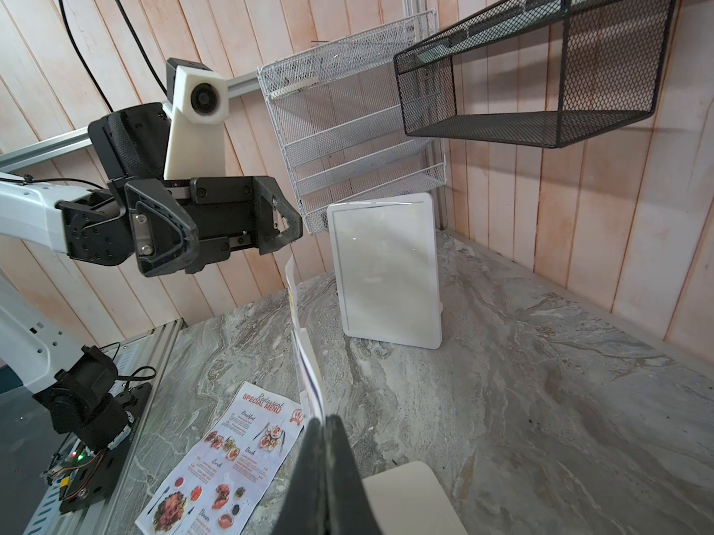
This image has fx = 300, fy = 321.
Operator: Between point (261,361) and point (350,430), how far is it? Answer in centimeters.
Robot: That's roughly 22.6 cm.
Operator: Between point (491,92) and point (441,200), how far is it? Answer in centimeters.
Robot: That's roughly 26.4 cm.
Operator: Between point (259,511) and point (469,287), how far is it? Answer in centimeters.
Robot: That's roughly 46.1 cm.
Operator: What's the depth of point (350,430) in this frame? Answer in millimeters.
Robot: The camera is 394 mm from point (350,430).
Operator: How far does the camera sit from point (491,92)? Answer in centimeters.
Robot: Point (491,92) sits about 54.6 cm away.
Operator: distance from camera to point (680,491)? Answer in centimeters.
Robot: Roughly 29.0 cm from the viewpoint.
